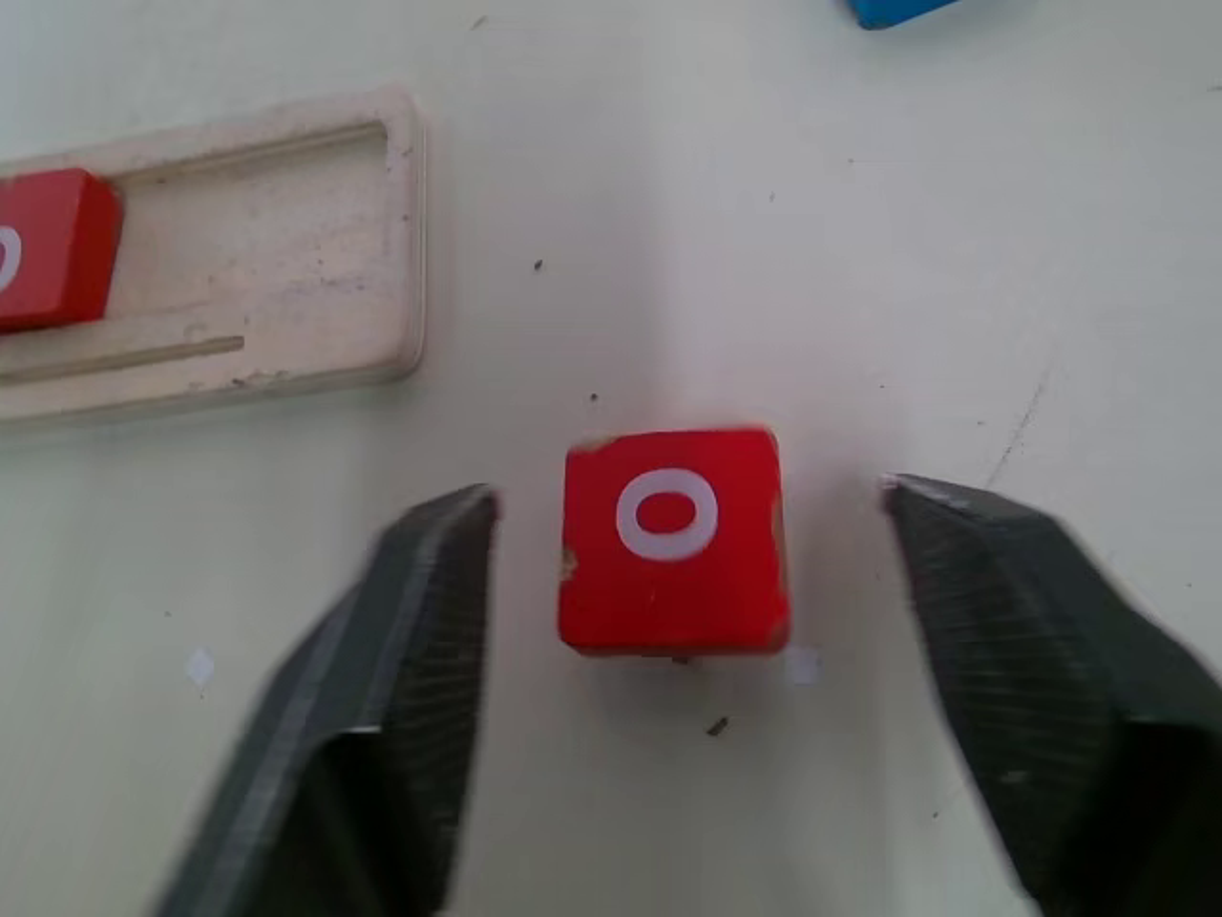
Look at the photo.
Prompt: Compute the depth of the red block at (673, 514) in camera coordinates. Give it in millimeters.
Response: 102 mm

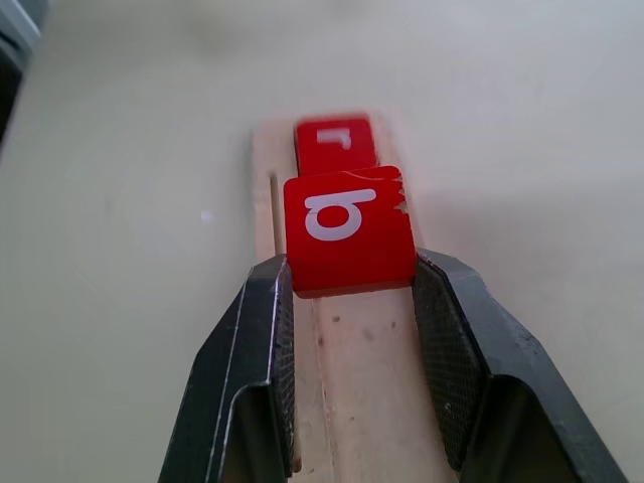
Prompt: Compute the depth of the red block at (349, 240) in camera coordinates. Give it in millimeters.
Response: 97 mm

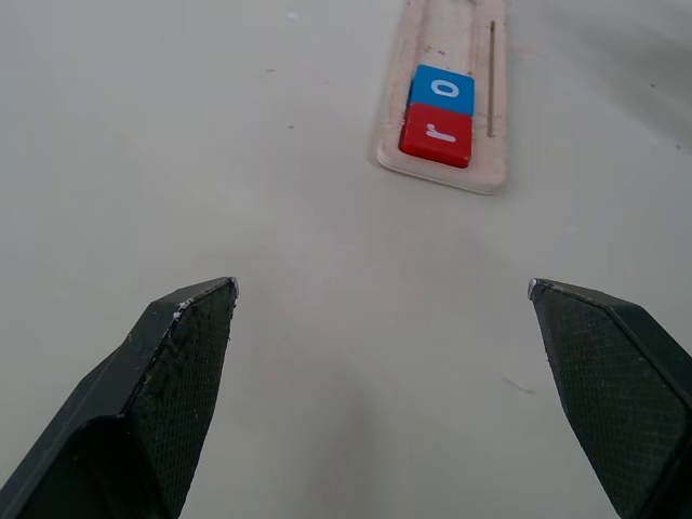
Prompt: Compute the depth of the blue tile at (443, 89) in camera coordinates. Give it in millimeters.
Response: 210 mm

